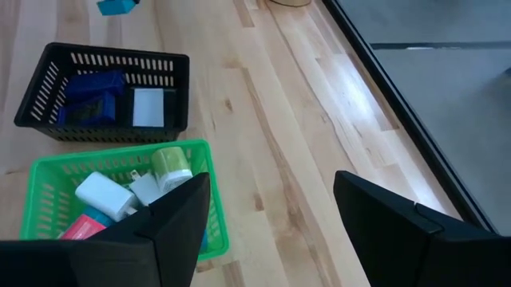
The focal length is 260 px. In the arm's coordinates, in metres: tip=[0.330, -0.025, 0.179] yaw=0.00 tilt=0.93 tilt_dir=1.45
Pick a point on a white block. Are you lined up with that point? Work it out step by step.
White block: pixel (148, 107)
Going straight down, the gripper lands at: (233, 257)
Offset right in the image: about -0.116 m
Offset up in the image: about 0.162 m
Image right, in the arm's axes = (cos(yaw), sin(yaw)) = (cos(0.00), sin(0.00)) = (1.000, 0.000)
Image up, in the arm's axes = (-sin(yaw), cos(yaw)) = (0.000, 1.000)
Move = offset right * image right + offset up * image up = -0.116 * (1.000, 0.000) + 0.162 * (0.000, 1.000) = (-0.116, 0.162) m
New position = tip + move = (0.330, -0.025) + (-0.116, 0.162) = (0.214, 0.137) m
Length of the move = sqrt((-0.116)^2 + 0.162^2) = 0.199 m
Lined up (within 0.02 m)? 0.199 >= 0.02, so no
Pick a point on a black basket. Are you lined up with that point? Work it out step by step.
Black basket: pixel (104, 91)
Going straight down, the gripper lands at: (233, 257)
Offset right in the image: about -0.162 m
Offset up in the image: about 0.166 m
Image right, in the arm's axes = (cos(yaw), sin(yaw)) = (cos(0.00), sin(0.00)) = (1.000, 0.000)
Image up, in the arm's axes = (-sin(yaw), cos(yaw)) = (0.000, 1.000)
Move = offset right * image right + offset up * image up = -0.162 * (1.000, 0.000) + 0.166 * (0.000, 1.000) = (-0.162, 0.166) m
New position = tip + move = (0.330, -0.025) + (-0.162, 0.166) = (0.168, 0.141) m
Length of the move = sqrt((-0.162)^2 + 0.166^2) = 0.232 m
Lined up (within 0.02 m)? 0.232 >= 0.02, so no
